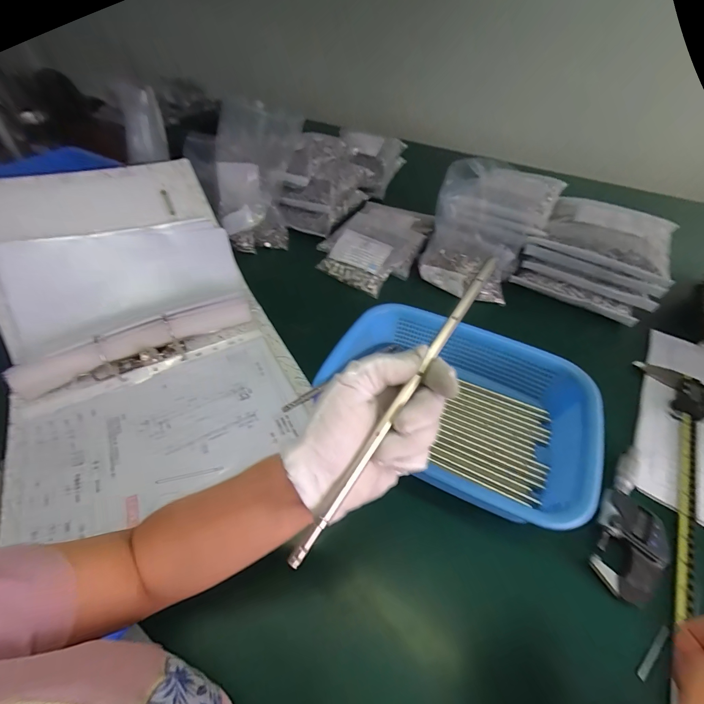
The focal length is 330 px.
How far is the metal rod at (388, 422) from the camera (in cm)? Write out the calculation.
Endpoints: (494, 259), (291, 565)
True size ≈ 22.8 cm
Size in the image = √((494 - 291)² + (565 - 259)²) = 367 px
Distance from the camera = focal length × true size / size in the image = 330 × 22.8 / 367 = 20.5 cm
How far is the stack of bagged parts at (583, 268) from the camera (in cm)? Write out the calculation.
Endpoints: (528, 235), (669, 288)
True size ≈ 25.6 cm
Size in the image = √((669 - 528)² + (288 - 235)²) = 151 px
Distance from the camera = focal length × true size / size in the image = 330 × 25.6 / 151 = 55.9 cm
